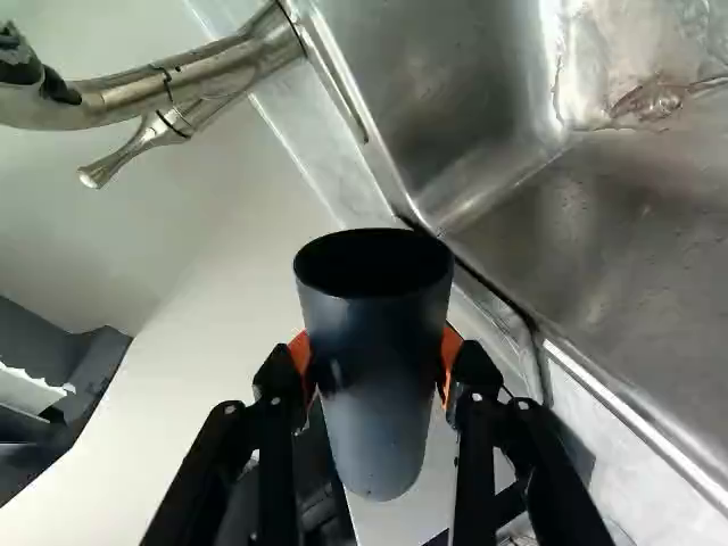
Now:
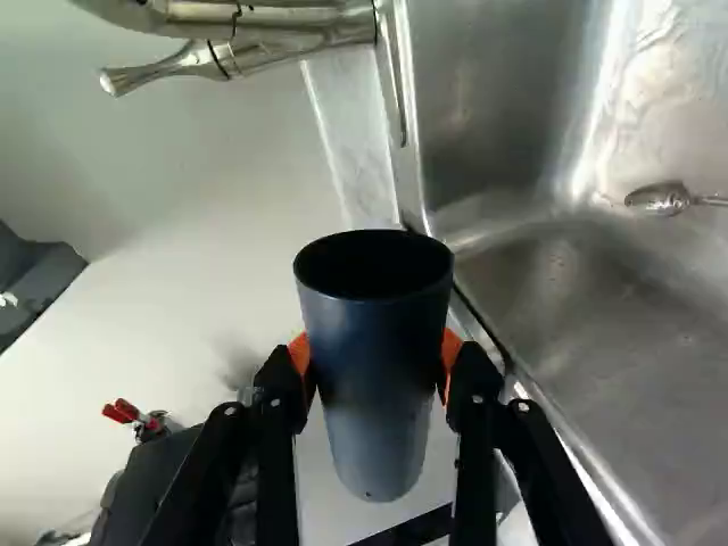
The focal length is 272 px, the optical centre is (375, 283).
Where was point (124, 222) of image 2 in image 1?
[150, 293]
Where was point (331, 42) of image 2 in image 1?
[263, 71]
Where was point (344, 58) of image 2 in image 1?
[286, 78]
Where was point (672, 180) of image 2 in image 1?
[655, 78]
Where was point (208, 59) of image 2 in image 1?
[164, 128]
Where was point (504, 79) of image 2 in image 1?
[442, 38]
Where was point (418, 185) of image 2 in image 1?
[394, 174]
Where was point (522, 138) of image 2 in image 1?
[483, 89]
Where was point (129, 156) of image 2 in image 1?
[134, 235]
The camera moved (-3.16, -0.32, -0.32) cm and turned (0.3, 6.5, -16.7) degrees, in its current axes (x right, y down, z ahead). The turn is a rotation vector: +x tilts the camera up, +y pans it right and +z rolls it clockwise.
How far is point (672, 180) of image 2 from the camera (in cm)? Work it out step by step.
In image 1: (655, 78)
Lens distortion: too large to triangulate
Depth by eye ~ 25.5 cm
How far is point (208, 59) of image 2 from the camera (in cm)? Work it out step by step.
In image 1: (164, 128)
Lens distortion: small
Without the rotation = (164, 128) rotated by (-0.3, -6.5, 16.7) degrees = (172, 52)
Parallax in x = 172 - 208 = -36 px
Pixels from centre = 172 - 375 = -203 px
Depth = (focal length * move right - pixels from centre * move ahead) / parallax = (272 * (-3.16) - (-203) * (-0.32)) / (-36) = (-859.52 - 64.96) / (-36) = -924.48 / (-36) = 25.7 cm
